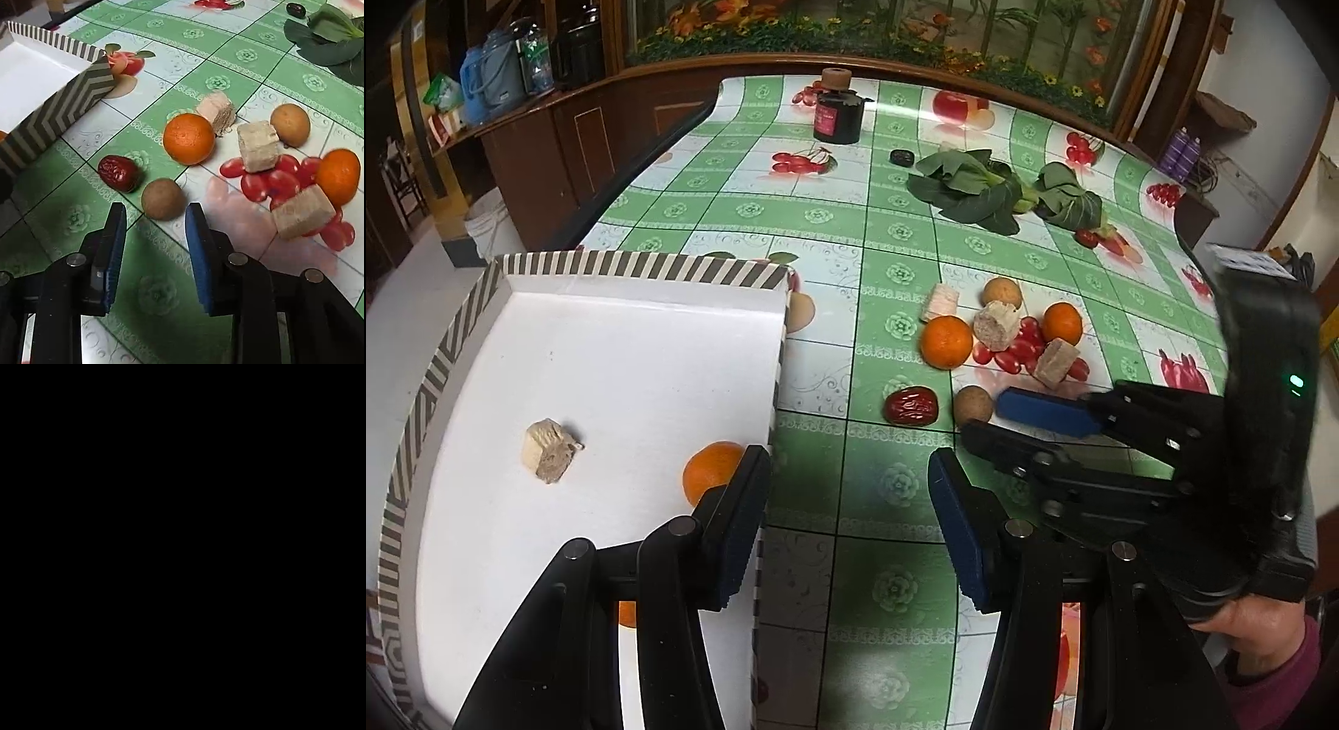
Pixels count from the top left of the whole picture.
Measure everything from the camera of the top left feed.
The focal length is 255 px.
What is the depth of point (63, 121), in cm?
18.6
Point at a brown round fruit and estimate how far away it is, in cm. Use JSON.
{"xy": [163, 198], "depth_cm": 12.7}
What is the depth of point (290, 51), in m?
0.21
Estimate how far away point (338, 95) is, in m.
0.17
